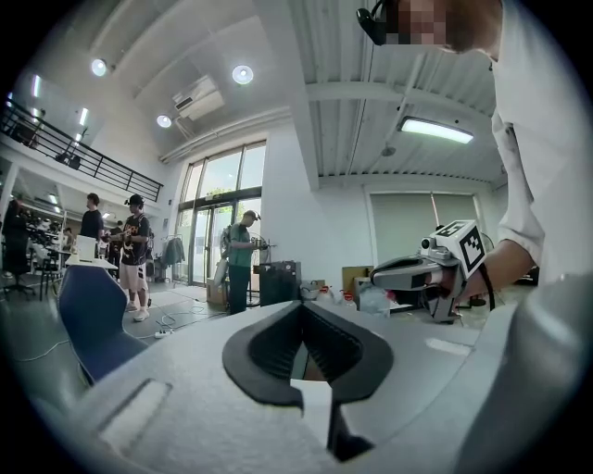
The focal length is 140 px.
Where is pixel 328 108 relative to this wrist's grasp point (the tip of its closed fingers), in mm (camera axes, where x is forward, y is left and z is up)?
(1287, -361, 1635)

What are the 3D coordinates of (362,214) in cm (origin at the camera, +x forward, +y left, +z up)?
(280.4, -134.9, 41.3)

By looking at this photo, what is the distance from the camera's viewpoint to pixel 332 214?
2909 millimetres

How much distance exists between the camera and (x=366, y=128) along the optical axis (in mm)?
1609

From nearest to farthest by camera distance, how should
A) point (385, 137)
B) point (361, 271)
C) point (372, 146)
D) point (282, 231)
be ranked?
point (385, 137)
point (372, 146)
point (361, 271)
point (282, 231)

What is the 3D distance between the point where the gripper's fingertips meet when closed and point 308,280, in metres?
2.824

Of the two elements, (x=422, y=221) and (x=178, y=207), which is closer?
(x=422, y=221)

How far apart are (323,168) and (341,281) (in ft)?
7.739

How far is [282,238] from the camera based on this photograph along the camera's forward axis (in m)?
2.996

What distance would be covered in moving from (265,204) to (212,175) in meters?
2.554

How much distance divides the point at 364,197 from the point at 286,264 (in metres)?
2.182

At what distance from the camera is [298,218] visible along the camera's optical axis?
3.007 metres

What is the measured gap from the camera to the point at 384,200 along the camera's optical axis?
9.295 feet

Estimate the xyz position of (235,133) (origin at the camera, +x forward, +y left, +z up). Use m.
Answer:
(3.763, 2.066, 3.271)

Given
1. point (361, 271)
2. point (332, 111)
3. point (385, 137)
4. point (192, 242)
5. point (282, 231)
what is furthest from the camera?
point (192, 242)

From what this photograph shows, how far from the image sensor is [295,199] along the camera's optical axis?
3.084m

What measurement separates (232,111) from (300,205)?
4010mm

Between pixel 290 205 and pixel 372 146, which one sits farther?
pixel 290 205

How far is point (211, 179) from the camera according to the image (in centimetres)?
398.3

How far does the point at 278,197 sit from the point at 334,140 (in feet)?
5.636

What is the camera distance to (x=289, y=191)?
3137 millimetres

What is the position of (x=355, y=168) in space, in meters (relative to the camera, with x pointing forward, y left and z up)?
(2.628, -1.162, 1.364)

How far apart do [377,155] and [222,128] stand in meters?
4.444

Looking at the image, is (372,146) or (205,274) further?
(205,274)

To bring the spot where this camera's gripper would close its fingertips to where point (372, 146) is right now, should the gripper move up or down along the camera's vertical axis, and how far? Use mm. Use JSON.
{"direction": "up", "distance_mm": 1520}

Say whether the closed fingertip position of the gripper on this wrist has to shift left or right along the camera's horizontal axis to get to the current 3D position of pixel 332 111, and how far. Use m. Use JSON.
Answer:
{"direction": "right", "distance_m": 0.416}

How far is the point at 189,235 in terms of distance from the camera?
374.8 cm
